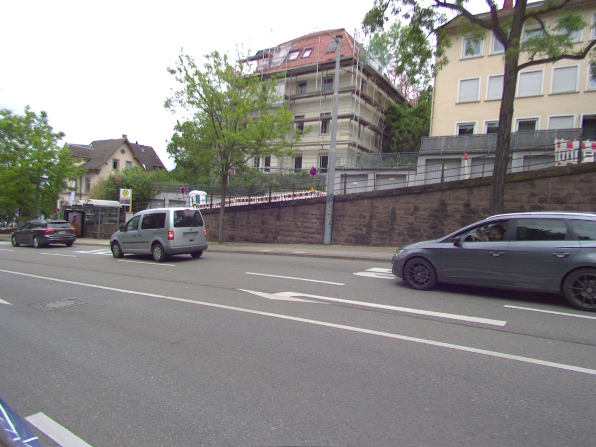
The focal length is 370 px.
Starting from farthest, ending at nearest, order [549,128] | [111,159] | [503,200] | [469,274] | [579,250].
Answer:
[111,159], [549,128], [503,200], [469,274], [579,250]

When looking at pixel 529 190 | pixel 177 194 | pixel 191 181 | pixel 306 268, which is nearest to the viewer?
pixel 306 268

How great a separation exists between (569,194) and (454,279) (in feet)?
27.6

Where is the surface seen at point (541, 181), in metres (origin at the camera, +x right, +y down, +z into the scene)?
(8.35, -1.39, 12.78)

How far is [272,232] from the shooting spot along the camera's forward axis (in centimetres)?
1934

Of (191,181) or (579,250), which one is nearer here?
(579,250)

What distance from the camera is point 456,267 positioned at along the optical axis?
6.66 metres

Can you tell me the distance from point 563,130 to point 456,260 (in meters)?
18.2

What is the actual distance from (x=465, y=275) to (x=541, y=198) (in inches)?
322

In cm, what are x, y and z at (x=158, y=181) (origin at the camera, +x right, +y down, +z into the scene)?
(-1480, -437, 3930)

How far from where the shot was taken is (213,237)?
13.0 m

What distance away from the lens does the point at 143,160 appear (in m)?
60.5

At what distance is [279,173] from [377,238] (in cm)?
1852

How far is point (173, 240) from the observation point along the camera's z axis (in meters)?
12.0

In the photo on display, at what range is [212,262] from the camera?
41.3 feet

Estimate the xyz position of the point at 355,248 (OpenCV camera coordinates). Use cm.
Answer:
(249, 106, 1604)

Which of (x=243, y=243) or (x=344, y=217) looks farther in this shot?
(x=243, y=243)

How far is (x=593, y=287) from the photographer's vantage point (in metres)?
5.49

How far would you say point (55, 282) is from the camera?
9.14 metres

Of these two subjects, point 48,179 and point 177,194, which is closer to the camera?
point 48,179

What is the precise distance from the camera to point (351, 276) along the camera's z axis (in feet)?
30.1

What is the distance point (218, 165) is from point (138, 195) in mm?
22553

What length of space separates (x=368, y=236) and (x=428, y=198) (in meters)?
2.96
